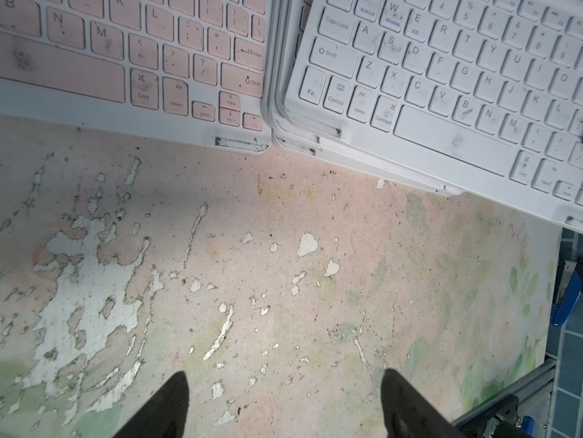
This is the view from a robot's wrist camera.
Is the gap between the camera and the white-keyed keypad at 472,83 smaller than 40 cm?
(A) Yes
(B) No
A
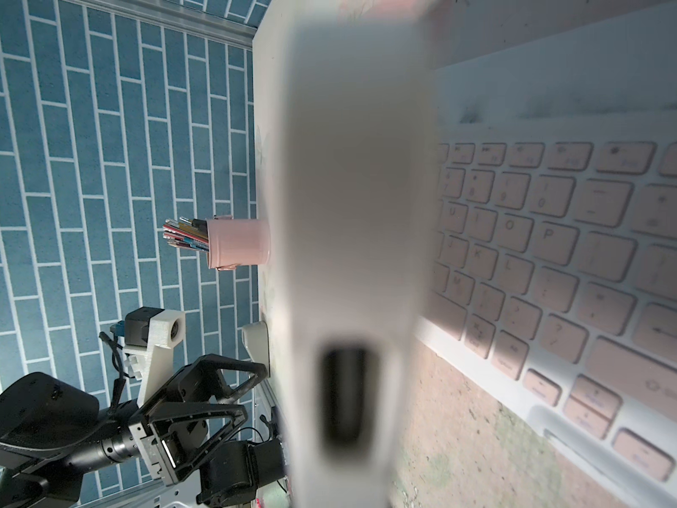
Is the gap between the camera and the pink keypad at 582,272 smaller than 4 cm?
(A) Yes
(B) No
B
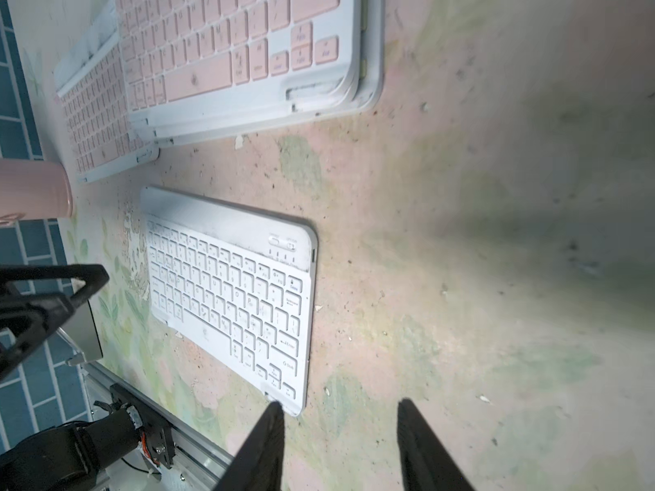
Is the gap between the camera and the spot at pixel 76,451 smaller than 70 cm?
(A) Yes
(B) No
A
